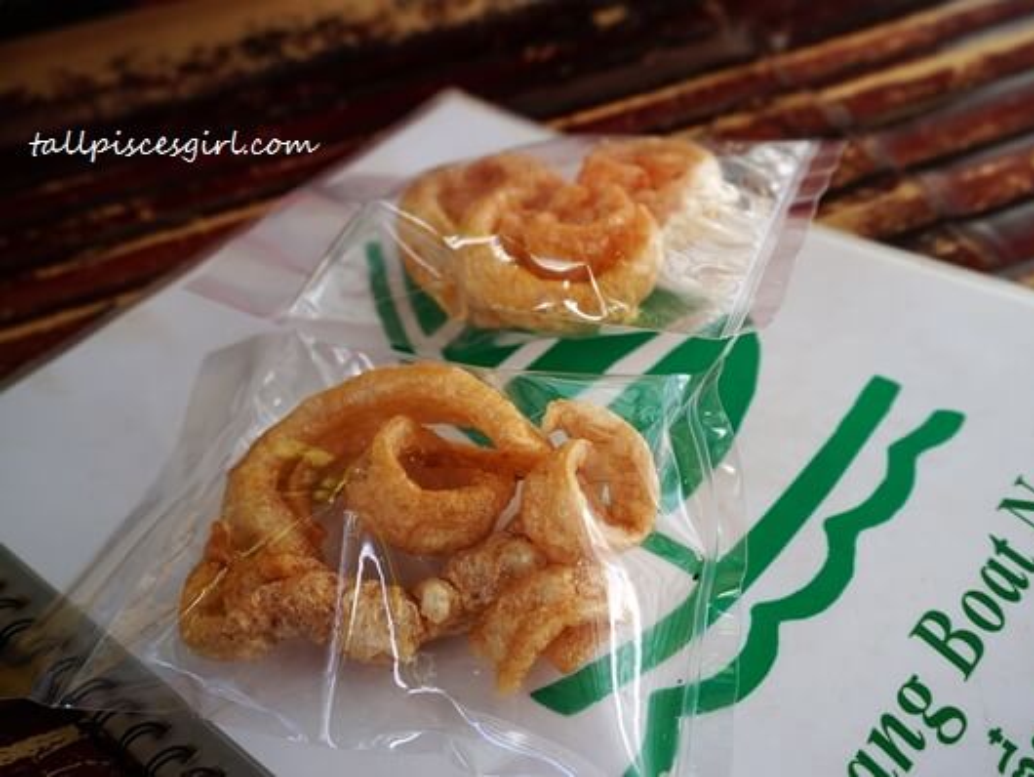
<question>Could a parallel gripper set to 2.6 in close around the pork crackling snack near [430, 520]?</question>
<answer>No.</answer>
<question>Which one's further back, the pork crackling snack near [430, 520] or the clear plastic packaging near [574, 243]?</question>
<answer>The clear plastic packaging.</answer>
